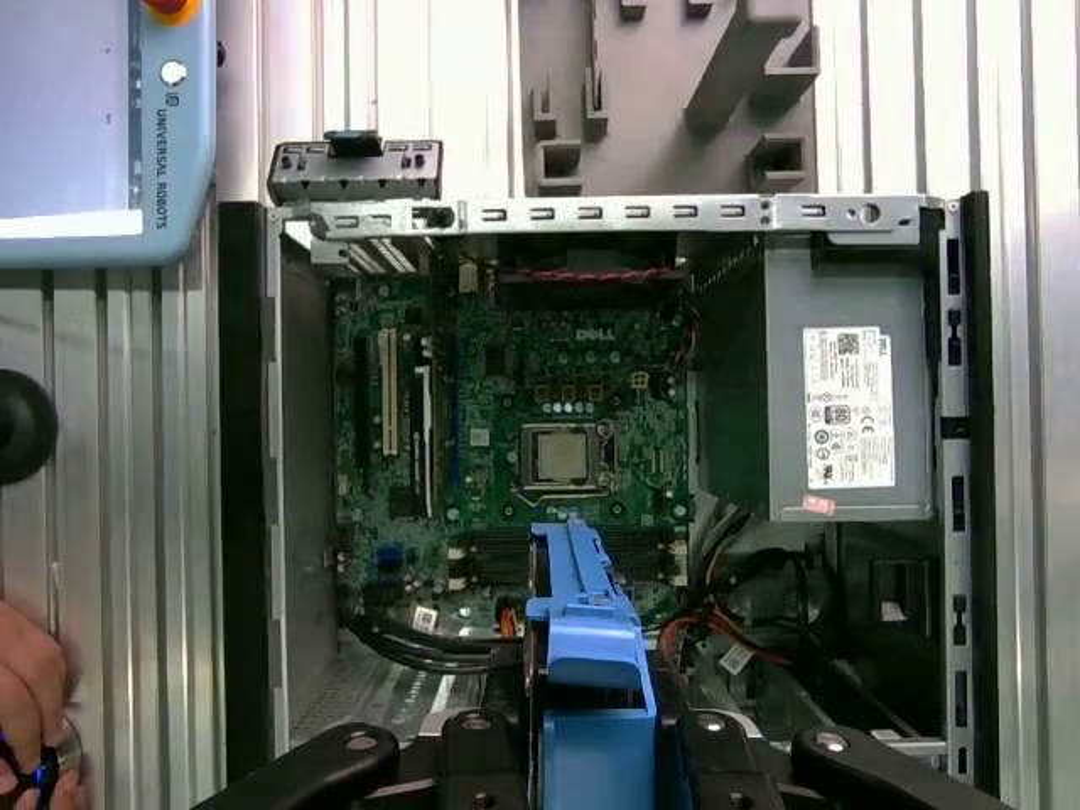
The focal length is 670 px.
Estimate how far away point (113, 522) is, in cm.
48.0
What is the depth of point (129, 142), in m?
0.45
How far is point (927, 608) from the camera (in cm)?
31.8
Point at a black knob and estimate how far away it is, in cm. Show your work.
Location: (27, 414)
Opposite edges: (28, 378), (28, 476)
Span in pixels = 476 − 378 = 98 px
True span ≈ 7.1 cm
Depth = focal length × true span ÷ span in pixels = 670 × 7.1 ÷ 98 = 48.5 cm
